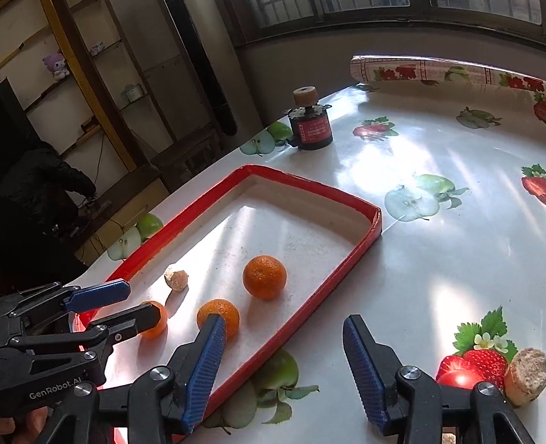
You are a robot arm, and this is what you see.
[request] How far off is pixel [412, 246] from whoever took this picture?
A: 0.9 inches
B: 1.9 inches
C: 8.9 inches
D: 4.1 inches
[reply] C
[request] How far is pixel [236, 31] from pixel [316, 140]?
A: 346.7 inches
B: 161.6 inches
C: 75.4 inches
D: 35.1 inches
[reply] C
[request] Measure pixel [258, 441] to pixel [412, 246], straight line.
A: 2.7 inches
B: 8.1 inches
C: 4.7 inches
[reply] B
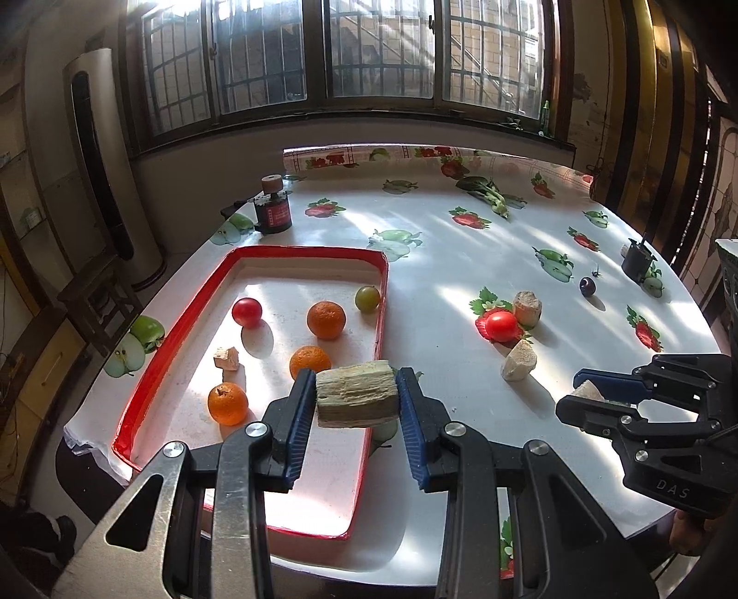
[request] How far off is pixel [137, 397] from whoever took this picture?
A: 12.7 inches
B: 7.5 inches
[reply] B
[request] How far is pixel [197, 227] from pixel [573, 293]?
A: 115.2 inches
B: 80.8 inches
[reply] B
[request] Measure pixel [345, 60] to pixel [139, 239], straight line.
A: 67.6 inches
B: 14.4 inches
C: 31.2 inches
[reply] A
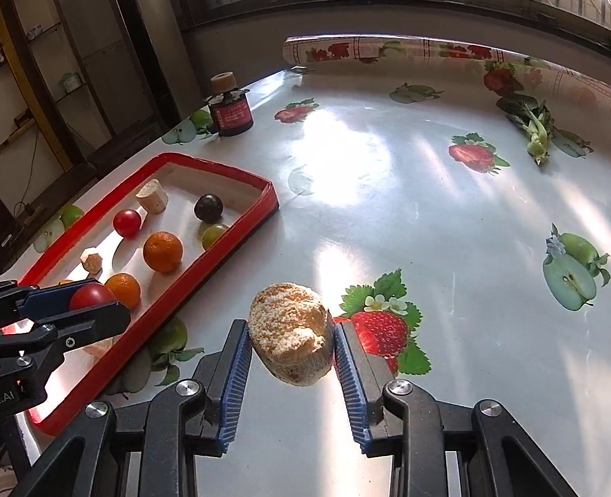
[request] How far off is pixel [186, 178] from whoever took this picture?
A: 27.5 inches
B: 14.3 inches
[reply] B
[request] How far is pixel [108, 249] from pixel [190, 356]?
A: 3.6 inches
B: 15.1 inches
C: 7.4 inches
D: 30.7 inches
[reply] C
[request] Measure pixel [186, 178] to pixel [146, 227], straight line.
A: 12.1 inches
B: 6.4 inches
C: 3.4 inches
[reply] C
